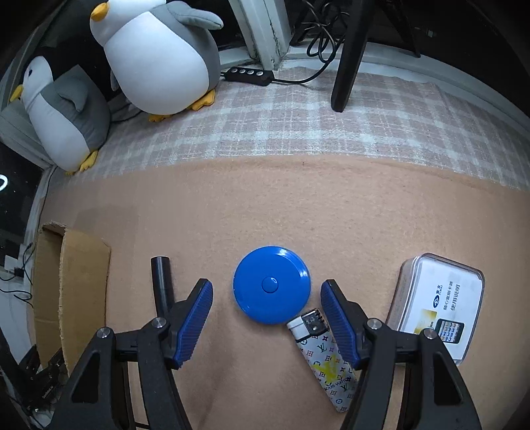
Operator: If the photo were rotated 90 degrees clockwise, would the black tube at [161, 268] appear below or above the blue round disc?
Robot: Above
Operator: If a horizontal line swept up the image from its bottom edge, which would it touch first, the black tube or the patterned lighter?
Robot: The patterned lighter
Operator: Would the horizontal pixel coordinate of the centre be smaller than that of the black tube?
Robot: No
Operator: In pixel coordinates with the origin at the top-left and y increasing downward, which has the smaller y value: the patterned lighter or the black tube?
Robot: The black tube
